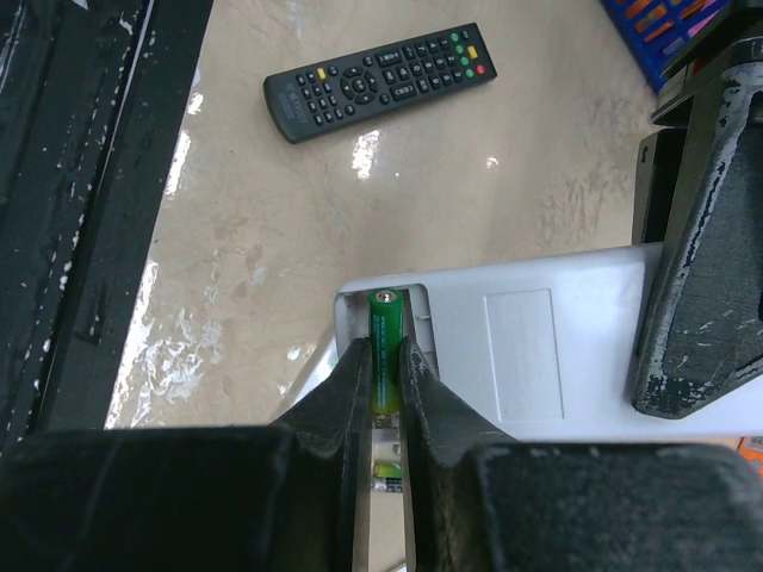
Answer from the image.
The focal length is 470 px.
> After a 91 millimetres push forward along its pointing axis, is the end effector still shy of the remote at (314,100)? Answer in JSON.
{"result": true}
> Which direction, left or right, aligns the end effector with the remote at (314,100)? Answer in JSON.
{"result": "left"}
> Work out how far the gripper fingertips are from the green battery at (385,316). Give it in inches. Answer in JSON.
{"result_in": 0.8}
